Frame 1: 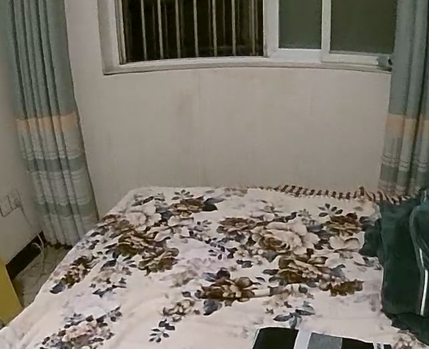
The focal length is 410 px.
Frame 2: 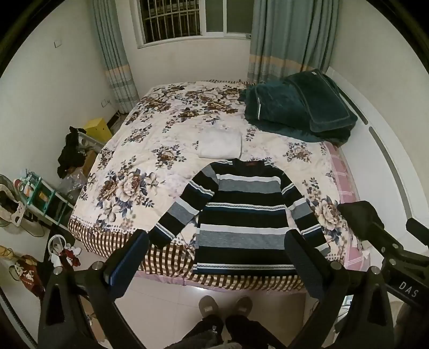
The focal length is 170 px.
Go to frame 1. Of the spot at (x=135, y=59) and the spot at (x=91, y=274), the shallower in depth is the spot at (x=91, y=274).
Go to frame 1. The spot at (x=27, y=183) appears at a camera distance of 2.16 meters.
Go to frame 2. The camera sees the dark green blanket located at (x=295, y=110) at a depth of 0.95 meters.
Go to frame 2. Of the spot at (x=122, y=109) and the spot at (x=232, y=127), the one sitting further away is the spot at (x=122, y=109).
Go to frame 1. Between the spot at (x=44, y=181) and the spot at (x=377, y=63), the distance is 1.74 meters.
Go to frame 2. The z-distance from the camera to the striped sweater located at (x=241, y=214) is 0.72 meters.
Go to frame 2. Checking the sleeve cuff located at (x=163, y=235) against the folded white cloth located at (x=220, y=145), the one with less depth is the sleeve cuff.
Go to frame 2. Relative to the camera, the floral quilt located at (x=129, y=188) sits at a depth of 0.81 meters.
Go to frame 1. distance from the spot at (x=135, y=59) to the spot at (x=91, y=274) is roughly 1.23 meters
